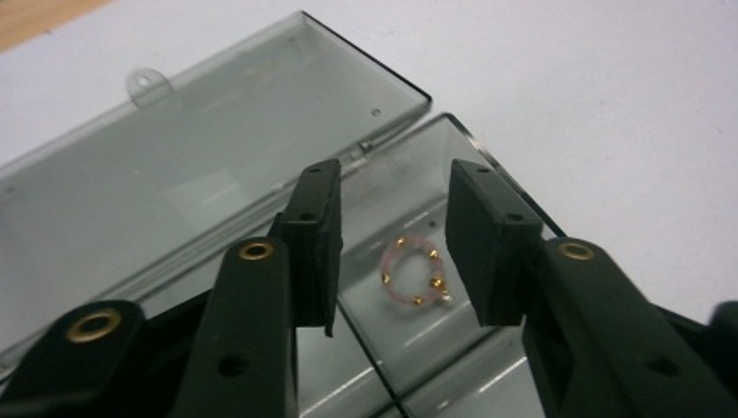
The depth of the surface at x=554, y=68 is 18.3 centimetres.
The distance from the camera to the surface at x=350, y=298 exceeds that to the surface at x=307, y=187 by 4.9 centimetres.
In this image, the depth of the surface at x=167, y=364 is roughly 6.3 centimetres.
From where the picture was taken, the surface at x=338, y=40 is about 20.4 centimetres away.
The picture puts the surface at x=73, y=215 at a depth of 17.4 centimetres.
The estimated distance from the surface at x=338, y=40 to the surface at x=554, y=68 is 11.1 centimetres.
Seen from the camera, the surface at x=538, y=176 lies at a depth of 16.0 centimetres.
